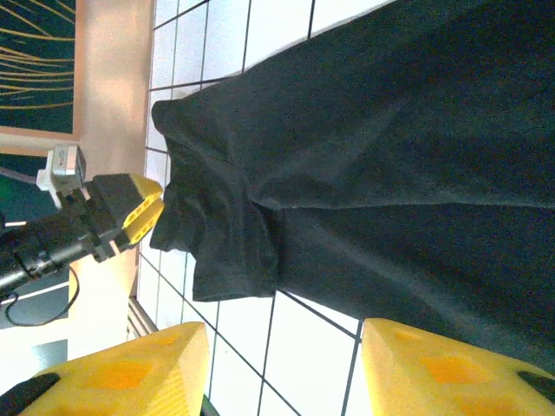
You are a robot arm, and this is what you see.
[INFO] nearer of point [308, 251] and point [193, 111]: point [308, 251]
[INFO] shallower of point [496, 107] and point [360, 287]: point [496, 107]
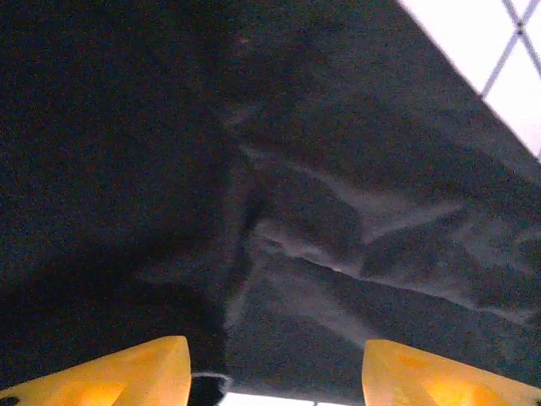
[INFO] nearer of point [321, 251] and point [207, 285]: point [207, 285]
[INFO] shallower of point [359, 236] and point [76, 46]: point [76, 46]
